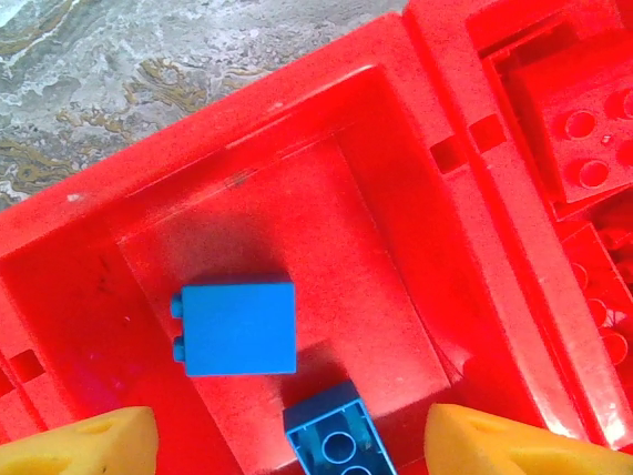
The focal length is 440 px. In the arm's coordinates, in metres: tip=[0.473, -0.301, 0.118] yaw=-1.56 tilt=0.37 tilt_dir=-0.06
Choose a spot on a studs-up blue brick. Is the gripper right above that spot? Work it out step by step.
Studs-up blue brick: at (345, 466)
Where the gripper would land: (285, 356)
Gap right in the image ≈ 0.023 m
Gap up in the image ≈ -0.049 m
Image right, in the arm's axes = (cos(yaw), sin(yaw)) = (cos(-1.56), sin(-1.56)) = (0.011, -1.000)
Image up, in the arm's axes = (-sin(yaw), cos(yaw)) = (1.000, 0.011)
Move = gap right × image right + gap up × image up = 0.023 × (0.011, -1.000) + (-0.049) × (1.000, 0.011) = (-0.049, -0.024) m
Target = tip + move = (0.473, -0.301) + (-0.049, -0.024) = (0.424, -0.325) m
Length of the move = √((-0.049)² + (-0.024)²) = 0.055 m
Lined up (within 0.02 m)? 0.055 ≥ 0.02, so no
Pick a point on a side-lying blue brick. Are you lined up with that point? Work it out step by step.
Side-lying blue brick: at (236, 329)
Where the gripper would land: (285, 356)
Gap right in the image ≈ -0.017 m
Gap up in the image ≈ 0.010 m
Image right, in the arm's axes = (cos(yaw), sin(yaw)) = (cos(-1.56), sin(-1.56)) = (0.011, -1.000)
Image up, in the arm's axes = (-sin(yaw), cos(yaw)) = (1.000, 0.011)
Move = gap right × image right + gap up × image up = -0.017 × (0.011, -1.000) + 0.010 × (1.000, 0.011) = (0.010, 0.017) m
Target = tip + move = (0.473, -0.301) + (0.010, 0.017) = (0.483, -0.284) m
Length of the move = √(0.010² + 0.017²) = 0.01972 m
Lined up (within 0.02 m)? 0.01972 < 0.02, so yes
